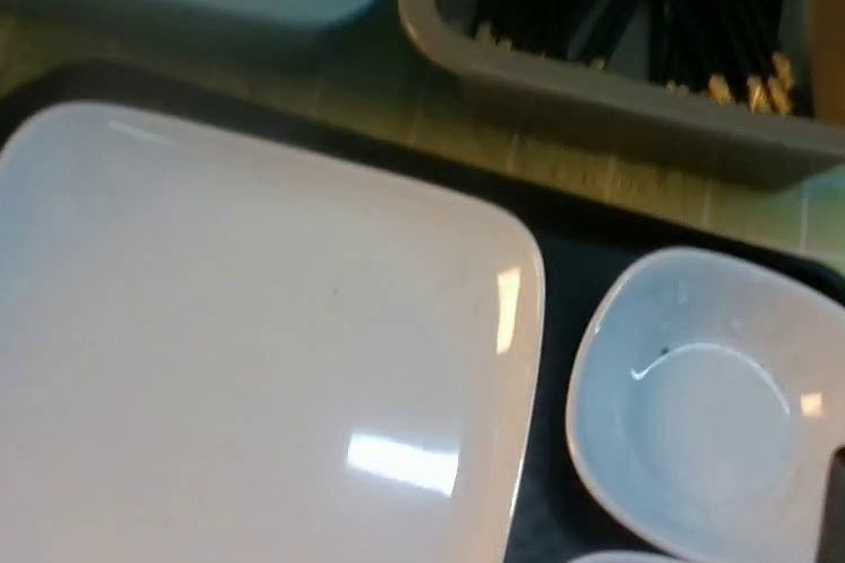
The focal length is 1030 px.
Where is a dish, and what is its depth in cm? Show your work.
Pixel: (723, 405)
Edges: (651, 544), (790, 281)
Size in pixels = sqrt((790 - 651)^2 + (544 - 281)^2) = 297 px
True size ≈ 12.9 cm
Distance from the camera = focal length * true size / size in pixels = 1030 * 12.9 / 297 = 44.7 cm
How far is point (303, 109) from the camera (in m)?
0.483
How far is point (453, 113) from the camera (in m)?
0.493
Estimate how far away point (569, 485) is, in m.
0.427
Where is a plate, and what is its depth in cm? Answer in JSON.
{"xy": [165, 392], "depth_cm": 41.8}
